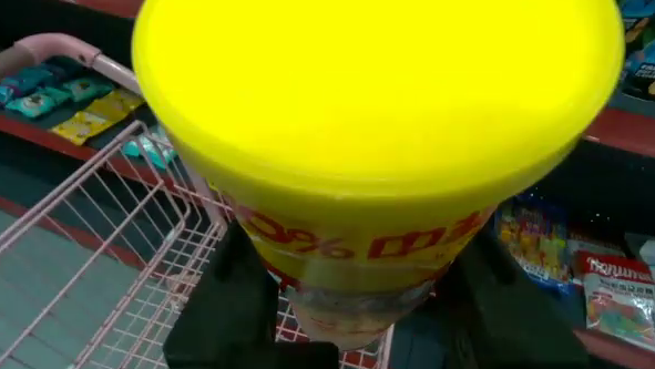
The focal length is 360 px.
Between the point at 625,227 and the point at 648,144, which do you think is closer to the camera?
the point at 648,144

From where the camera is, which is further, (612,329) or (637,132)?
(612,329)

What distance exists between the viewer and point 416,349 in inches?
38.47

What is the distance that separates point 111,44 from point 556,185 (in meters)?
1.174

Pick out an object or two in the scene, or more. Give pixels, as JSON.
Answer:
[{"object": "yellow lid", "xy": [380, 82]}]

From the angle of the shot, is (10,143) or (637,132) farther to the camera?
(10,143)

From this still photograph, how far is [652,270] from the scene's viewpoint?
704 mm

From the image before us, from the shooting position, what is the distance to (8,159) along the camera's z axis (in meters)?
1.248

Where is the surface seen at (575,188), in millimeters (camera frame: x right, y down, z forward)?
(554, 10, 799)

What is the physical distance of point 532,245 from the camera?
0.728 metres

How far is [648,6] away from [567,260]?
1.589 ft

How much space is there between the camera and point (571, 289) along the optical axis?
0.695 m

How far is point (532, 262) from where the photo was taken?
2.286 ft

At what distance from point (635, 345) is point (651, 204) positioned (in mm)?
321

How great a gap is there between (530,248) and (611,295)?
0.154 m

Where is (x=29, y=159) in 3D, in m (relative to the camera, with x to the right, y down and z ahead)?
(-1.049, -0.090, 1.247)

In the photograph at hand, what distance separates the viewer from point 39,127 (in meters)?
0.876

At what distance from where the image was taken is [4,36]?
1113 mm
